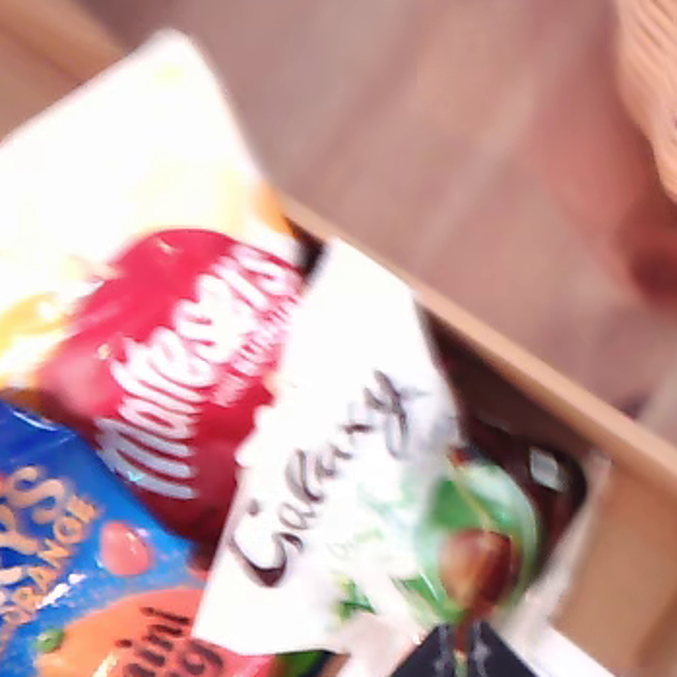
[request] Compared with the red logo, is the white script bag at 361,489 down or up in the picture?
[reply] down
[request] If the robot picked up the dark blue bag at 12,606, which horizontal direction would it need to carry it to reach the white script bag at 361,489?
[reply] right
[request] Going by the photo, to move the dark blue bag at 12,606 to where the red logo is, would you go right or left?
[reply] right
[request] Is a gripper opening of 8 cm too small to fit around the red logo? Reply YES or NO.
[reply] NO
[request] in the picture, is the white script bag at 361,489 down or up relative to the dark blue bag at 12,606?
[reply] up
